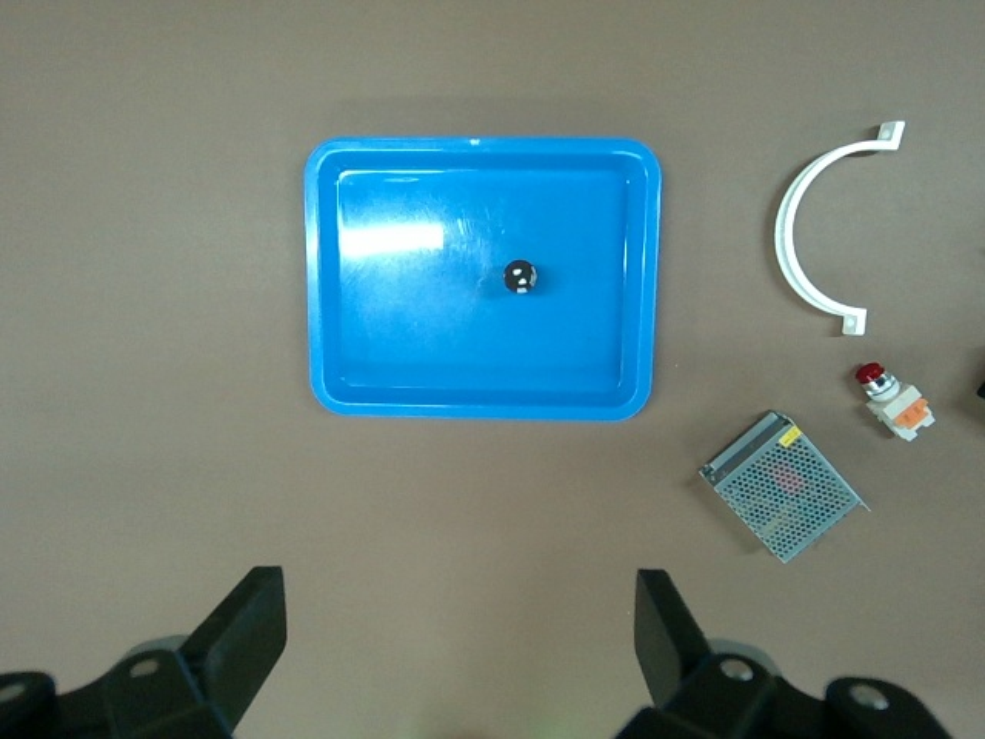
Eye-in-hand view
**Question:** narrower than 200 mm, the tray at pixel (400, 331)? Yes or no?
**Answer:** no

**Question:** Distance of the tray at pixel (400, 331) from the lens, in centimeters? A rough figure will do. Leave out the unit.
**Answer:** 60

